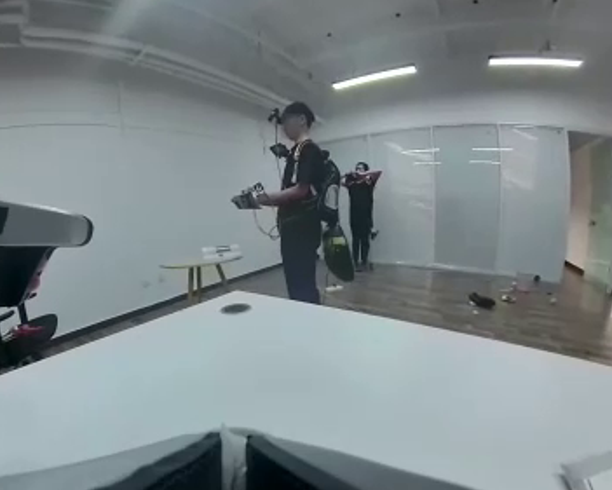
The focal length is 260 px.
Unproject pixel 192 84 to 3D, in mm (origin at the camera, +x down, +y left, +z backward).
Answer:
(-2134, 1313, -3112)

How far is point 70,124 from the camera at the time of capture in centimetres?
187.9

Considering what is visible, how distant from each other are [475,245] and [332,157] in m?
2.862

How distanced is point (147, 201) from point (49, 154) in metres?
1.095

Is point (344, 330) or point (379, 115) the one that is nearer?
point (344, 330)

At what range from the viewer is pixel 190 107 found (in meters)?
3.094

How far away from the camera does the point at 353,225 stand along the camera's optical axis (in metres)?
4.274

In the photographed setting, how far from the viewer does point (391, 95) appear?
14.886ft

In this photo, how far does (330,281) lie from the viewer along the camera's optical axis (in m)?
3.643

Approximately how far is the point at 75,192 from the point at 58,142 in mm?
517

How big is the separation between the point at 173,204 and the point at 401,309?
8.873ft

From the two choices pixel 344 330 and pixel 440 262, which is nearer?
pixel 344 330

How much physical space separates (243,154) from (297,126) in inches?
93.33

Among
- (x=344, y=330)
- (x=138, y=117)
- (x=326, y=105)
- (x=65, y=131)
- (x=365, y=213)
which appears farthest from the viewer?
(x=326, y=105)

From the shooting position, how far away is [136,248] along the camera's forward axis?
2451 millimetres

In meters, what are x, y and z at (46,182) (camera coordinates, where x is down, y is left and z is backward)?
(-0.717, 2.199, -1.689)

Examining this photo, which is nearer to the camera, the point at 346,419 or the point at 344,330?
the point at 346,419

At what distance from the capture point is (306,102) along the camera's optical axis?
4.913 metres

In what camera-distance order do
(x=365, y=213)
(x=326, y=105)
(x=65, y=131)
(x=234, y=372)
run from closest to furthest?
(x=234, y=372) → (x=65, y=131) → (x=365, y=213) → (x=326, y=105)

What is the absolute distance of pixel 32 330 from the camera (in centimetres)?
98.0

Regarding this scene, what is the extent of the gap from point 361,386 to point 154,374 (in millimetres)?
264

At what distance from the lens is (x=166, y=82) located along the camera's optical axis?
2.787 m

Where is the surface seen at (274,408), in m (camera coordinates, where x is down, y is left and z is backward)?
(0.165, 0.026, -0.236)
